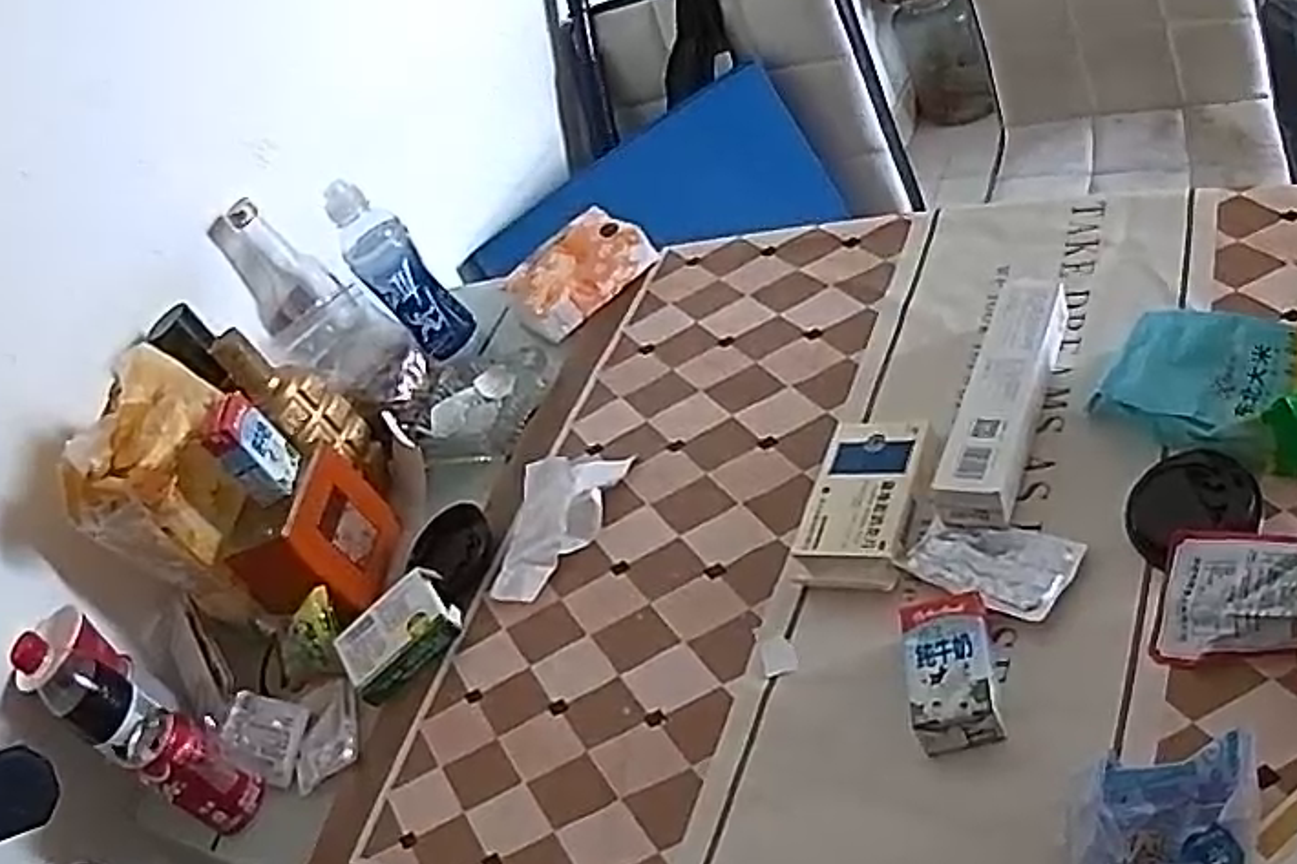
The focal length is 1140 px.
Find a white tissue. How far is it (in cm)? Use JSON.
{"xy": [554, 516], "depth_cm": 79.5}
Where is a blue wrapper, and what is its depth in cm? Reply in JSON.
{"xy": [1162, 811], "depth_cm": 51.3}
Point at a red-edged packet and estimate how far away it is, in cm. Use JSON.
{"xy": [1255, 600], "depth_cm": 57.0}
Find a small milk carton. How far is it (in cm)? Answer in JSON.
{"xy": [950, 673], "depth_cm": 60.0}
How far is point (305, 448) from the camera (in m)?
0.856
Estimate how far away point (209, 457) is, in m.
0.809
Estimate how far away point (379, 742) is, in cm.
73.9
